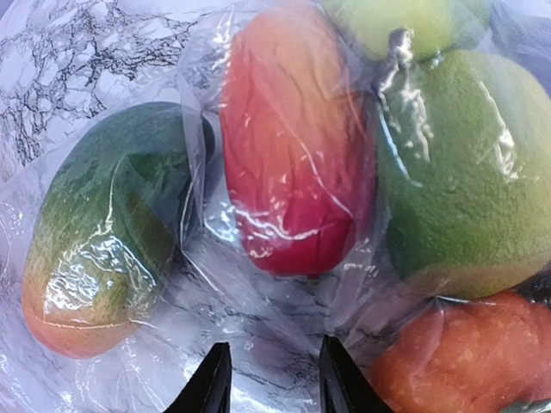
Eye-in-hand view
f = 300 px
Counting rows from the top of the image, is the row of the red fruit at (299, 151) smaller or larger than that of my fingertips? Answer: The row number is smaller for the red fruit at (299, 151).
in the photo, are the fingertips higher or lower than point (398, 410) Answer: The fingertips are higher in the photo.
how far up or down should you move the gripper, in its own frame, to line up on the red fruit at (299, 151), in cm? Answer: Go 6.5 centimetres up.
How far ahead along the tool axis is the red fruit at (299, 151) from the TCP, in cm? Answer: 1.8 centimetres ahead.
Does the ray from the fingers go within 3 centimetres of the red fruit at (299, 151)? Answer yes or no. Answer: no
